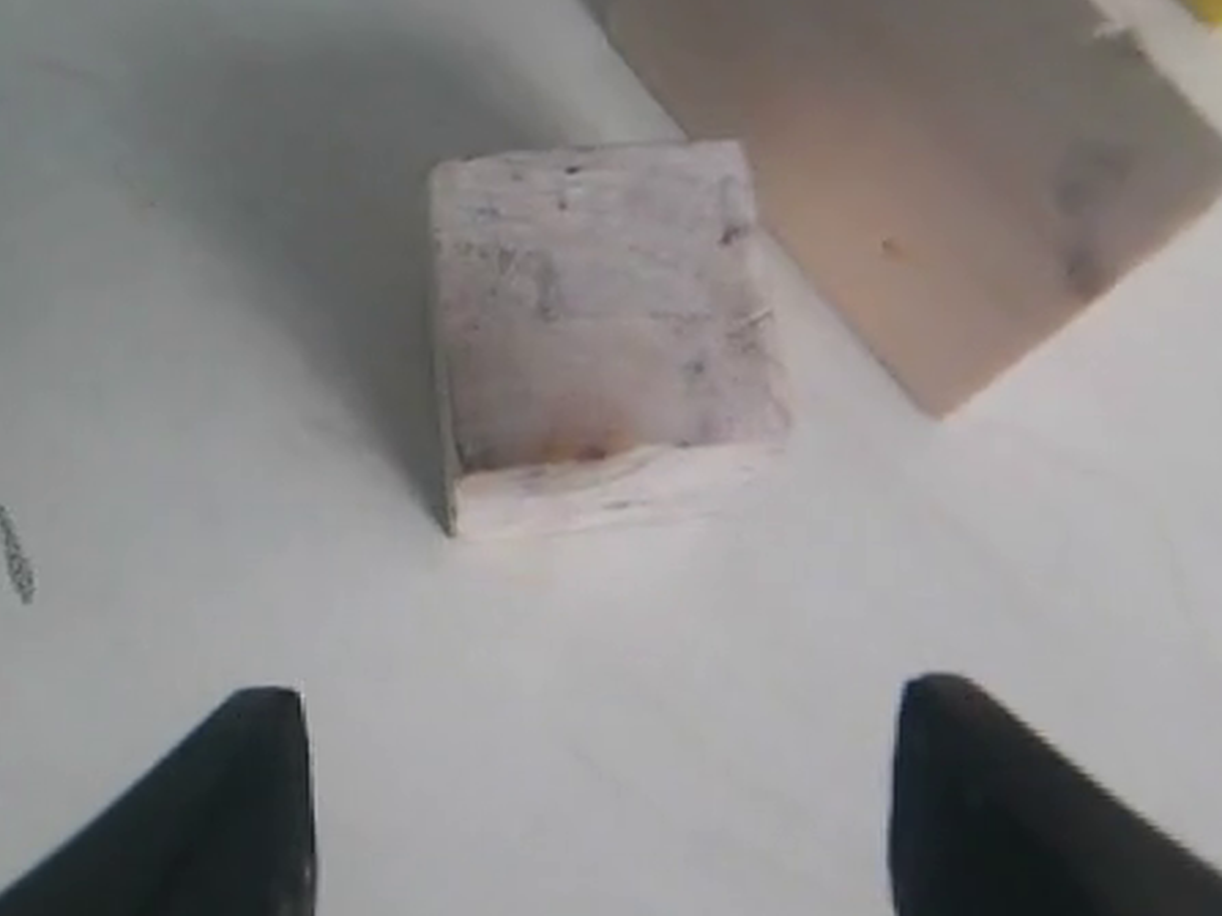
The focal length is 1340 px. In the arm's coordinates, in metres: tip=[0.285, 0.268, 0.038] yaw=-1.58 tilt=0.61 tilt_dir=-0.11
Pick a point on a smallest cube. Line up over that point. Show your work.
Smallest cube: pixel (605, 337)
Spot straight below the gripper: (554, 771)
Gap right in the image ≈ 0.003 m
Gap up in the image ≈ 0.049 m
Image right, in the arm's axes = (cos(yaw), sin(yaw)) = (cos(-1.58), sin(-1.58)) = (-0.009, -1.000)
Image up, in the arm's axes = (-sin(yaw), cos(yaw)) = (1.000, -0.009)
Move = gap right * image right + gap up * image up = 0.003 * (-0.009, -1.000) + 0.049 * (1.000, -0.009) = (0.049, -0.003) m
Goal = tip + move = (0.285, 0.268) + (0.049, -0.003) = (0.334, 0.265) m
Distance to move = sqrt(0.049^2 + (-0.003)^2) = 0.049 m
Lined up already (within 0.02 m)? 0.049 >= 0.02, so no
